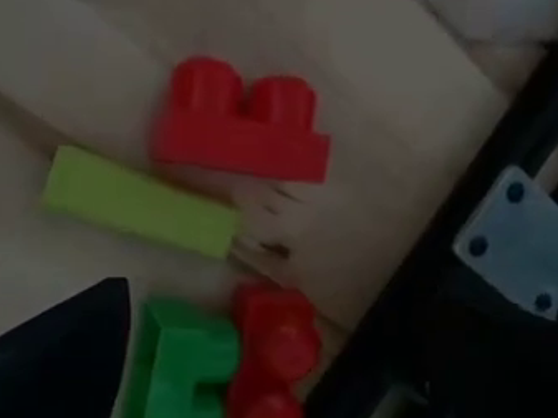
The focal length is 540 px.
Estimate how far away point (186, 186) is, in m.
0.22
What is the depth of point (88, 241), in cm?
21.7
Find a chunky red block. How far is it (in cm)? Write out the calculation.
Location: (221, 131)
Opposite edges: (168, 107), (312, 129)
Span in pixels = sqrt((312 - 168)^2 + (129 - 107)^2) = 146 px
Actual span ≈ 5.6 cm
Depth = focal length * actual span / span in pixels = 540 * 5.6 / 146 = 20.7 cm
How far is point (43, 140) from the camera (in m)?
0.20
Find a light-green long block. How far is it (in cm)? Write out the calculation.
Location: (96, 189)
Opposite edges: (50, 174), (233, 233)
Span in pixels = sqrt((233 - 50)^2 + (233 - 174)^2) = 192 px
Actual span ≈ 7.4 cm
Depth = focal length * actual span / span in pixels = 540 * 7.4 / 192 = 20.8 cm
